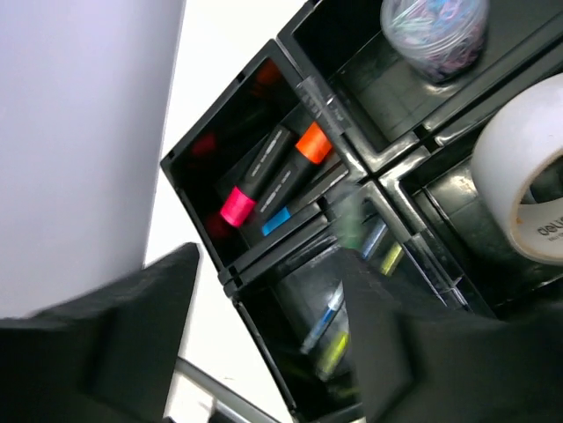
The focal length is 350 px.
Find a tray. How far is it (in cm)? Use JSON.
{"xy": [188, 207], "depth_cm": 32.7}
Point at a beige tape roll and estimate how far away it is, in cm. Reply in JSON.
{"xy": [519, 175], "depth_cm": 14.9}
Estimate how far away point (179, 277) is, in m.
0.124
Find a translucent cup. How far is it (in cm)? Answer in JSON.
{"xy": [435, 32], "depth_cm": 21.1}
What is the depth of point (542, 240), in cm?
18.1
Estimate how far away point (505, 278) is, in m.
0.234
